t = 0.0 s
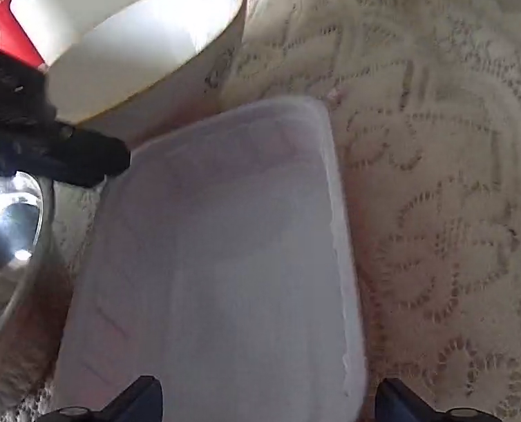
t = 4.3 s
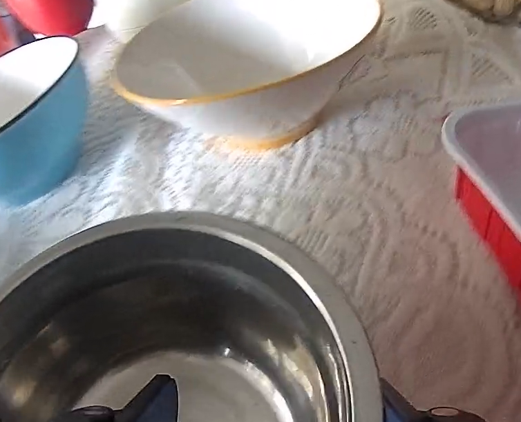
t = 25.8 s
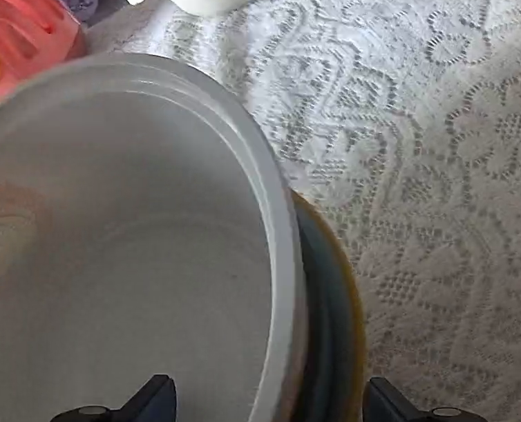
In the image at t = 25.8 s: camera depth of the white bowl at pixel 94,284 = 153 mm
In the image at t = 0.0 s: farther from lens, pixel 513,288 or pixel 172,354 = pixel 172,354
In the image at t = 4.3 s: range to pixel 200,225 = 162 mm
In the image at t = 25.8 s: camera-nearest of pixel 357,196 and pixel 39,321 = pixel 39,321
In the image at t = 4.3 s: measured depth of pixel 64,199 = 318 mm
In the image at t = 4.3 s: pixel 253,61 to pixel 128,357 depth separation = 159 mm
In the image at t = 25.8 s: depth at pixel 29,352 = 150 mm
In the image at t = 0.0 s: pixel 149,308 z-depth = 232 mm
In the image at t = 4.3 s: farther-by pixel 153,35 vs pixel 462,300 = 115 mm
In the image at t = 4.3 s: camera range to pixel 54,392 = 171 mm
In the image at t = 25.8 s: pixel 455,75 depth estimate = 250 mm
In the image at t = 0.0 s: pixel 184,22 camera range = 325 mm
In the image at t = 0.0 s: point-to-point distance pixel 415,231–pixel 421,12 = 186 mm
